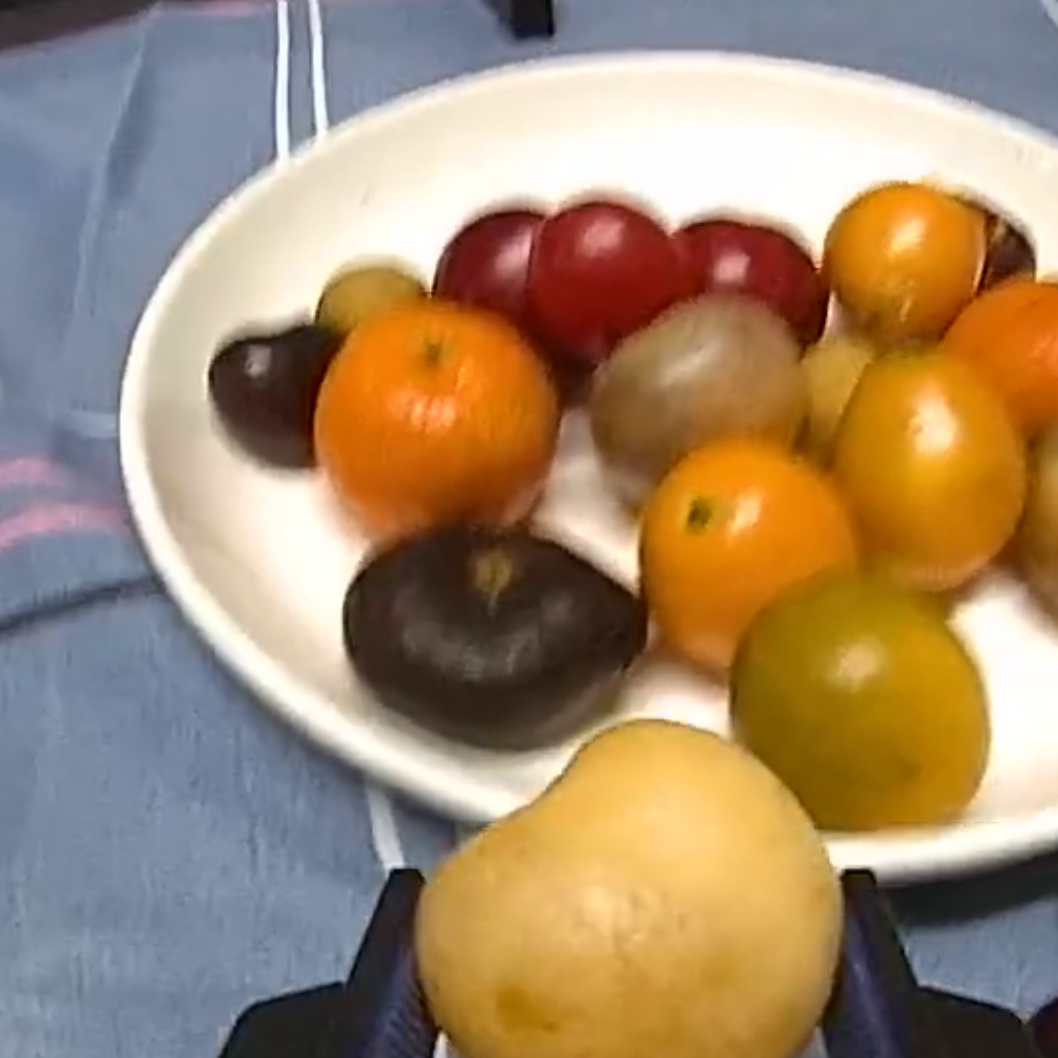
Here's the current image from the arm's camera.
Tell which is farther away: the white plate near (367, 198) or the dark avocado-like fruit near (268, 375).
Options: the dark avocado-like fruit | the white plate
the white plate
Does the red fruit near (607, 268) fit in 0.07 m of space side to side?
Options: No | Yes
Yes
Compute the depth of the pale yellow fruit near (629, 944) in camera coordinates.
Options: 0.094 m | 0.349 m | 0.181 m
0.094 m
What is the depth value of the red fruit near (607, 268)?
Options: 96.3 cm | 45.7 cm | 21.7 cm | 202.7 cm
21.7 cm
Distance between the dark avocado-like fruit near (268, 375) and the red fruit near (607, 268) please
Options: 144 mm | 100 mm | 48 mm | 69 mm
69 mm
